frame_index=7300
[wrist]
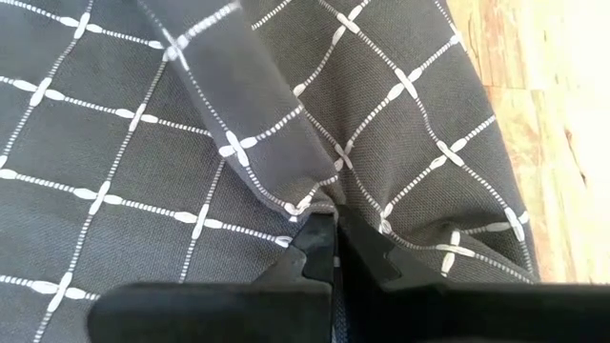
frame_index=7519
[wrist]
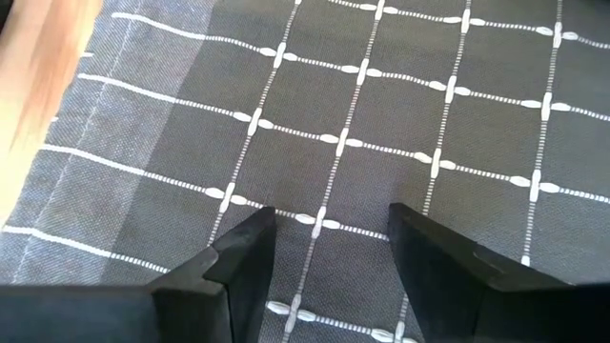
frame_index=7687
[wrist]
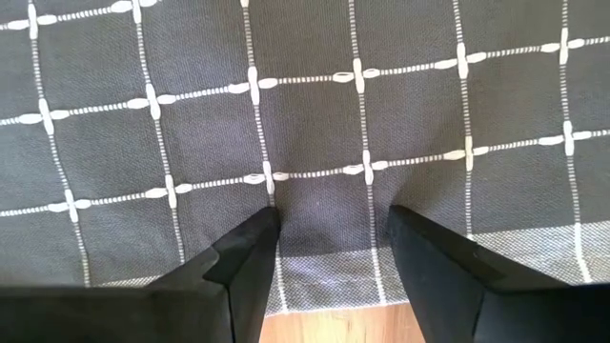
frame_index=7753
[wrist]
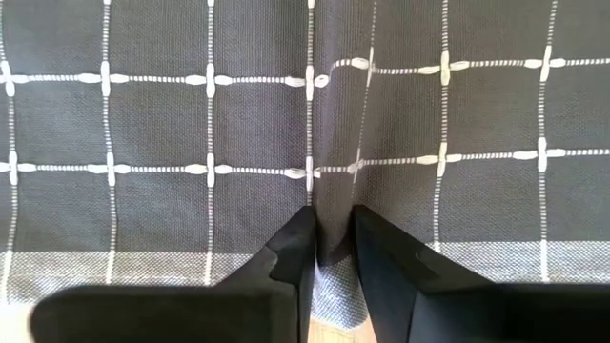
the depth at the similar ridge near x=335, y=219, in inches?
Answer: Approximately 4.0 in.
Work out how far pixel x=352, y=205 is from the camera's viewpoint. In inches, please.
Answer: Approximately 4.2 in.
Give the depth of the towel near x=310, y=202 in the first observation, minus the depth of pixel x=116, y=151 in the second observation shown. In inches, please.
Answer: -0.9 in.
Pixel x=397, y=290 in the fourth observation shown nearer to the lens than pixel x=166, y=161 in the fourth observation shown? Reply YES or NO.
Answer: YES.
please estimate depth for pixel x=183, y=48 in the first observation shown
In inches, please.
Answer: Approximately 4.3 in.
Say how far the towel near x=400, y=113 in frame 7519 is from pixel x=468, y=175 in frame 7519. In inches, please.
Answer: Approximately 1.3 in.
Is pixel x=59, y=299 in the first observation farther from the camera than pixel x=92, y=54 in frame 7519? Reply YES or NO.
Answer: NO.
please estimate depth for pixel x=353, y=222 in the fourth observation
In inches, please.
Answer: Approximately 4.0 in.
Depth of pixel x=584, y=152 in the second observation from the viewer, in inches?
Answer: Approximately 4.4 in.
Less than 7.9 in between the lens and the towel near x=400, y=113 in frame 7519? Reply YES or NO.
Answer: YES.
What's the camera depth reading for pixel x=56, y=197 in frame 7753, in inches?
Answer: Approximately 4.6 in.
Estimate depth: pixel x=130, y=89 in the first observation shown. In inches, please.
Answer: Approximately 4.3 in.
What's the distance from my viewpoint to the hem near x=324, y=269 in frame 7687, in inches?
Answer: Approximately 4.3 in.
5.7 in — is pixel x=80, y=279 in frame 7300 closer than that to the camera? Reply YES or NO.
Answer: YES.
